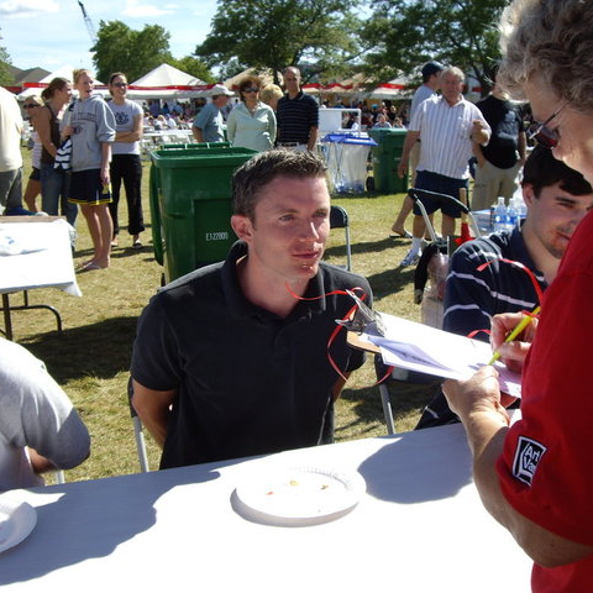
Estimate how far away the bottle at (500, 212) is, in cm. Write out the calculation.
Endpoints: (499, 198), (500, 232)
True span ≈ 19.3 cm
Span in pixels = √((500 - 499)² + (232 - 198)²) = 34 px
Focal length ≈ 870 px
Distance = focal length × true span / span in pixels = 870 × 19.3 / 34 = 493.9 cm
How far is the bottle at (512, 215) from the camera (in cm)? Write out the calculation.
Endpoints: (512, 199), (513, 228)
True span ≈ 15.8 cm
Span in pixels = √((513 - 512)² + (228 - 199)²) = 29 px
Distance = focal length × true span / span in pixels = 870 × 15.8 / 29 = 474.0 cm
